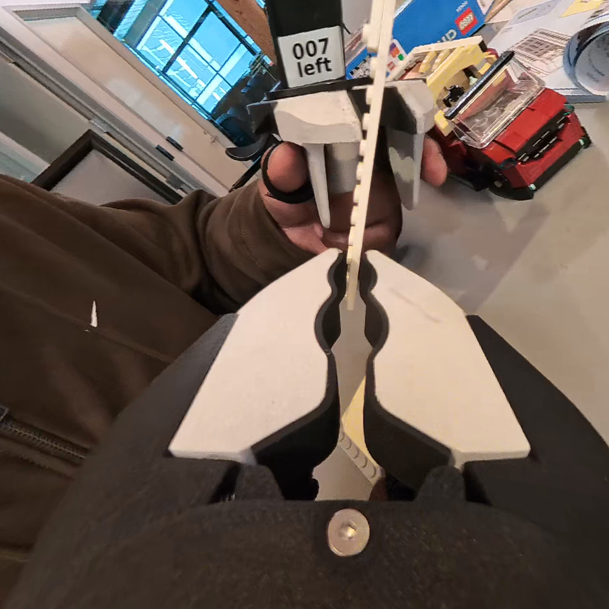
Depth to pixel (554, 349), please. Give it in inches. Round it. 6 in
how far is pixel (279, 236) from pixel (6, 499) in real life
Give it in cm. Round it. 22 cm
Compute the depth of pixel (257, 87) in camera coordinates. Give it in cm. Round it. 458 cm
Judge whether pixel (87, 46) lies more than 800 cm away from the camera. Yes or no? no
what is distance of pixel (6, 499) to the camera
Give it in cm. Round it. 23 cm
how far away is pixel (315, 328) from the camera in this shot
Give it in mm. 92 mm
